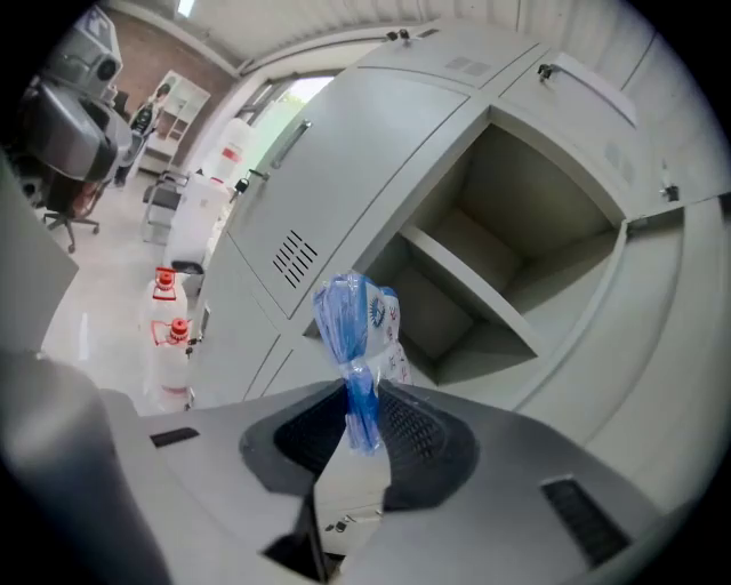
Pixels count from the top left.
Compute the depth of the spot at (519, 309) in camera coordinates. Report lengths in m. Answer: roughly 0.302 m
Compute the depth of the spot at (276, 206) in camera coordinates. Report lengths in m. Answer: roughly 0.244 m
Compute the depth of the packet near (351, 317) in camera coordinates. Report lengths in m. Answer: roughly 0.111 m
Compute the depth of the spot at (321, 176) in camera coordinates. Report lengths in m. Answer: roughly 0.214 m
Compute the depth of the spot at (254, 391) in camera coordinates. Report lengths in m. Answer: roughly 0.274 m
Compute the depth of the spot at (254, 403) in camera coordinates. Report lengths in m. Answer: roughly 0.061 m
